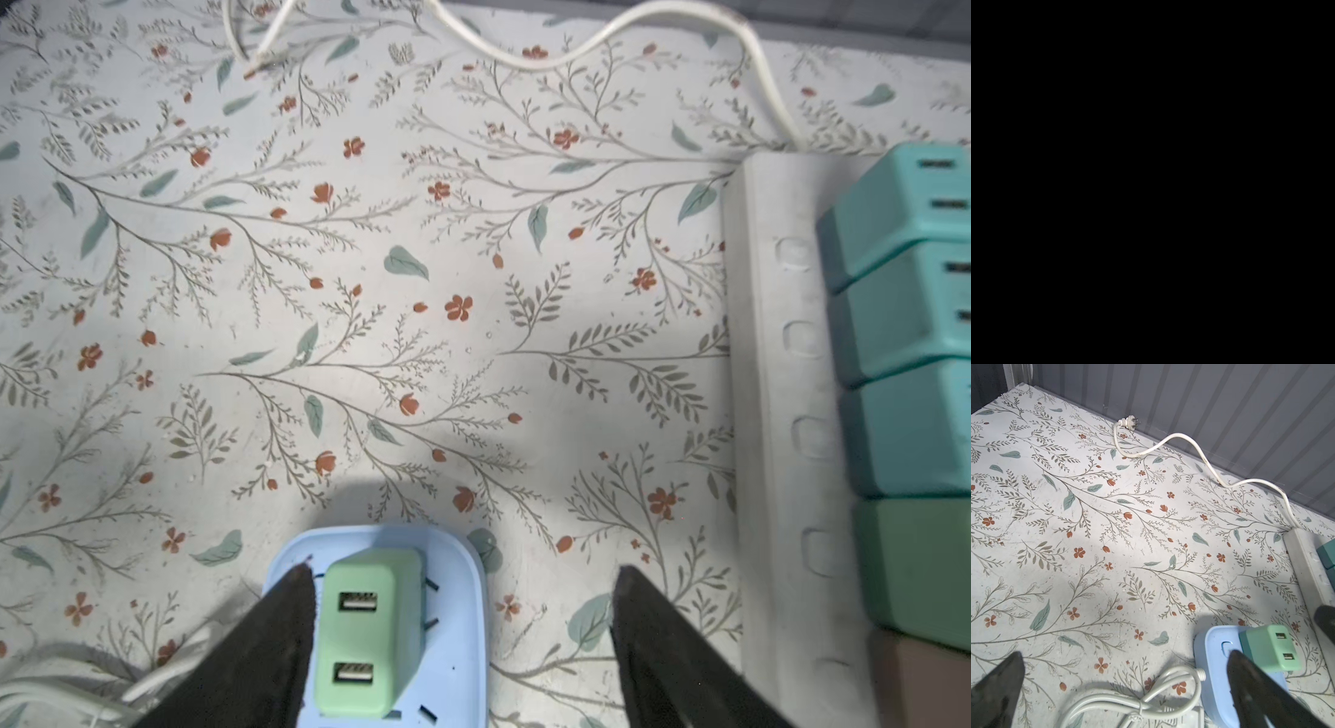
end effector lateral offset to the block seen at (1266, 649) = 5.9 inches right
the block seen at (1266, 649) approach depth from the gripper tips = 3.2 inches
